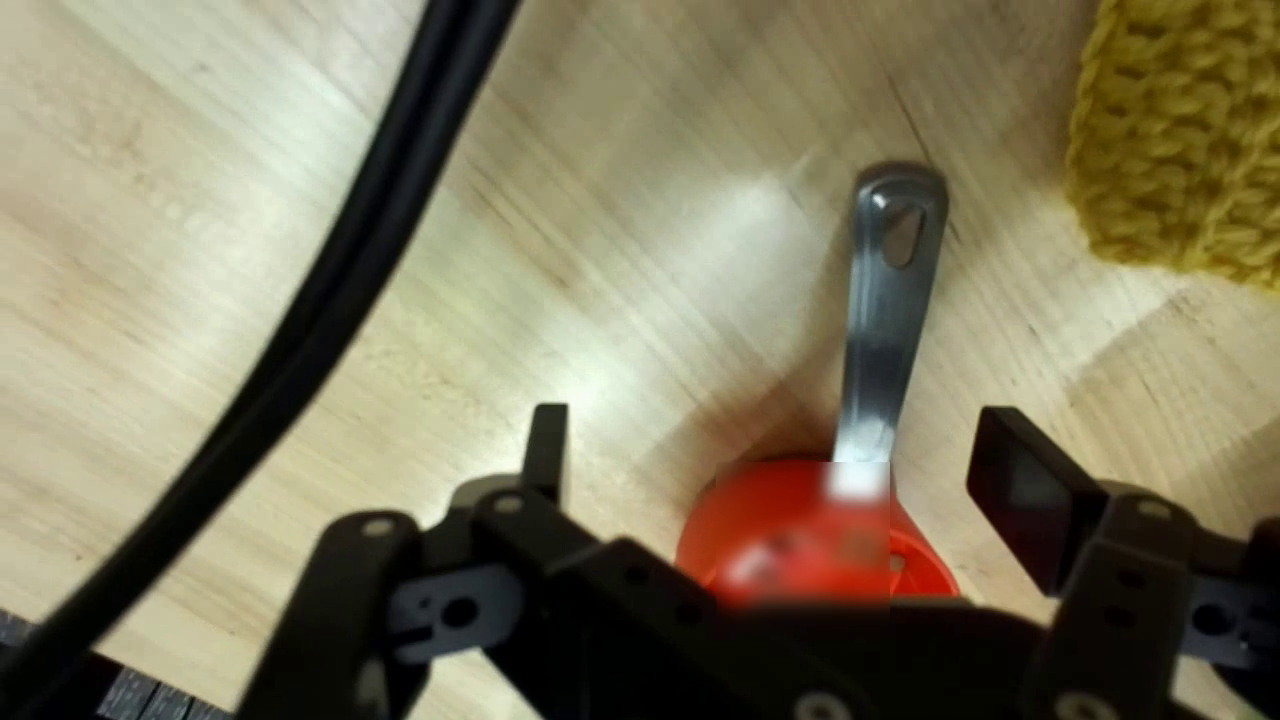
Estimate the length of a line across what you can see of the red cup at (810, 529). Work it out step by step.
Real span: about 6.1 cm
Opposite edges: (682, 533), (917, 527)
Span in the image = sqrt((917 - 682)^2 + (533 - 527)^2) = 235 px
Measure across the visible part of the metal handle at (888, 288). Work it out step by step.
Real span: about 8.1 cm
Opposite edges: (856, 499), (907, 164)
Span in the image = sqrt((907 - 856)^2 + (499 - 164)^2) = 339 px
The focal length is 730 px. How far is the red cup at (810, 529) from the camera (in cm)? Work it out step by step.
Depth = focal length * real span / span in the image = 730 * 6.1 / 235 = 18.9 cm
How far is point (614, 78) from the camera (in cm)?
14.7
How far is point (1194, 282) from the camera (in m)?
0.172
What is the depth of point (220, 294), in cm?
17.7
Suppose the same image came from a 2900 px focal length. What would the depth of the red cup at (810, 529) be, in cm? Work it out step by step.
Depth = focal length * real span / span in the image = 2900 * 6.1 / 235 = 75.3 cm
